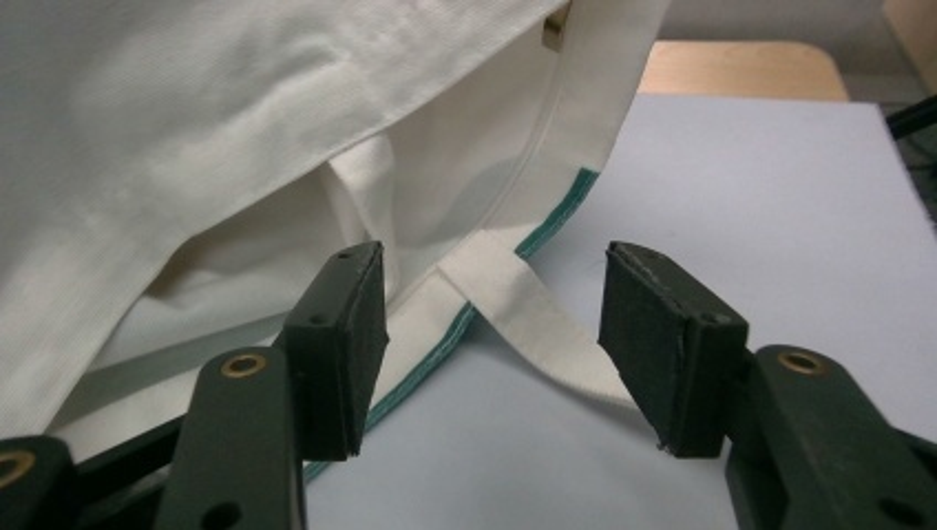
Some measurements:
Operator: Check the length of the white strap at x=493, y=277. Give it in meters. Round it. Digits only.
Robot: 0.08
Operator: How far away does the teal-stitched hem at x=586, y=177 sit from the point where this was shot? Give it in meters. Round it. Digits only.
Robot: 0.17
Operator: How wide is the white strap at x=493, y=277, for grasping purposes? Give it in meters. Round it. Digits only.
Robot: 0.02
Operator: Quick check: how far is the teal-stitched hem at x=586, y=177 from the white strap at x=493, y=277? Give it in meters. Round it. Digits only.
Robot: 0.05
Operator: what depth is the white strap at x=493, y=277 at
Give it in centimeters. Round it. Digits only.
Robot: 17
